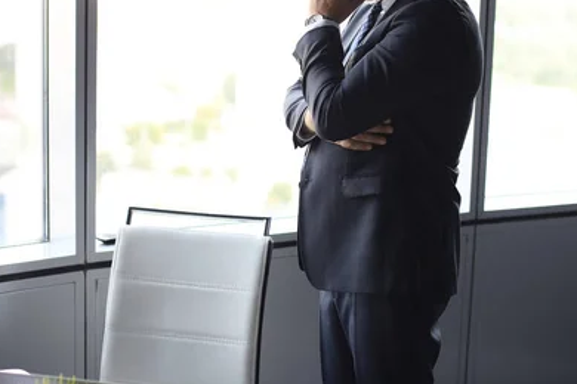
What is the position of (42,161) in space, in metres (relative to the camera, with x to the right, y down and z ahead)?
(-0.74, -0.09, 2.86)

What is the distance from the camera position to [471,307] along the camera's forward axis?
357cm

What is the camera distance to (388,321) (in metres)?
2.41

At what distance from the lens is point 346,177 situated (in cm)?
242

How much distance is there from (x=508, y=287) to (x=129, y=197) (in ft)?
4.88

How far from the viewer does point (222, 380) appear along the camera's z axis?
2.35 metres

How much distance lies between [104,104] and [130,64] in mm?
150

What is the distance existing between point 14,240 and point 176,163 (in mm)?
579

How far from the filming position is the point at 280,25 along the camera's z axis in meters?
3.25

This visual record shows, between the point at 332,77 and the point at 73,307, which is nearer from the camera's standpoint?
the point at 332,77

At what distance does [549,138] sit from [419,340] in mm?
1614

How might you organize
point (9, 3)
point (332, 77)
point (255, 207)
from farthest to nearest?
point (255, 207) > point (9, 3) > point (332, 77)

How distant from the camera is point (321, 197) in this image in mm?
2478

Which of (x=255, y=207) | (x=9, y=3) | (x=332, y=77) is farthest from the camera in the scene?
(x=255, y=207)

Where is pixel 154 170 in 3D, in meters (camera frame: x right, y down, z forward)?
(-0.43, -0.07, 3.08)

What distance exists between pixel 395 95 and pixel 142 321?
84 centimetres

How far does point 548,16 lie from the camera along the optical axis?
3.67 m

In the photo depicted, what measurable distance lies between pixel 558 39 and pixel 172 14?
5.16 feet

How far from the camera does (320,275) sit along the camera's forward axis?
249cm

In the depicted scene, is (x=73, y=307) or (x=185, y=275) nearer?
(x=185, y=275)

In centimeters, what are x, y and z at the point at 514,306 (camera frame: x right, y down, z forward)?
(85, 43, 367)

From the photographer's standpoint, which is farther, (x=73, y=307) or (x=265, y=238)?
(x=73, y=307)

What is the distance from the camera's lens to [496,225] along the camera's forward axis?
11.7ft
